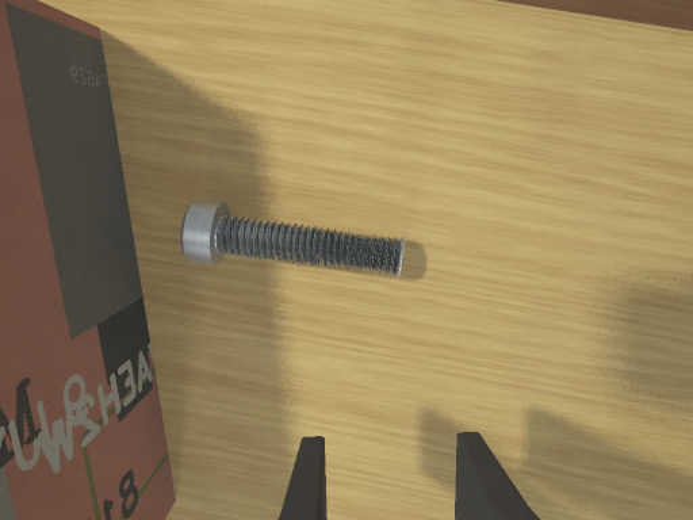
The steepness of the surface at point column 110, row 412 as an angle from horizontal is 90°.
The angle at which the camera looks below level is 77°.
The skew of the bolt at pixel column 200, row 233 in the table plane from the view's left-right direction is 7°.
